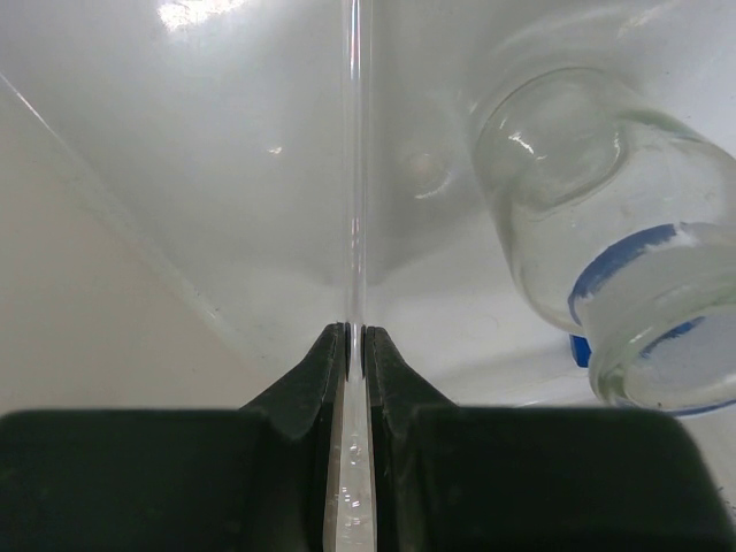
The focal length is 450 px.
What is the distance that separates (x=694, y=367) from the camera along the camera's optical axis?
0.082 m

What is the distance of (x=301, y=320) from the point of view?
0.179 metres

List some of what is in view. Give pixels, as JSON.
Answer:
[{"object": "small blue cap", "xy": [580, 350]}, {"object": "thin clear glass tube", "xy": [358, 161]}, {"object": "clear glass flask", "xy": [575, 219]}]

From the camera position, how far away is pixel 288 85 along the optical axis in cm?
12.0

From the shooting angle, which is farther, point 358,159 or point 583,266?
point 358,159

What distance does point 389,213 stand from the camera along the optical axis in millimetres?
147

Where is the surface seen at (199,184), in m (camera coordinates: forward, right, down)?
(0.139, -0.050, -0.030)

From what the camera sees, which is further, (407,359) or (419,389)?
(407,359)

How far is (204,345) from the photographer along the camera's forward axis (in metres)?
0.186

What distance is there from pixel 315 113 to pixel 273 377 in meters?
0.122

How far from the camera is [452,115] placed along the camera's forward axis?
0.126 metres

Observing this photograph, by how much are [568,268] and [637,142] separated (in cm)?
2.9

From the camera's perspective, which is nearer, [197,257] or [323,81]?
[323,81]

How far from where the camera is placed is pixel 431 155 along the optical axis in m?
0.134

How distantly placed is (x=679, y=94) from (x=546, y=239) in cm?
7.2

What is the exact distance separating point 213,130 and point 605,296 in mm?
108

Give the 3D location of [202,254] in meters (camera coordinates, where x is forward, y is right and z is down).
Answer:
(0.157, -0.055, -0.009)

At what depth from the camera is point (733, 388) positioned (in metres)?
0.079
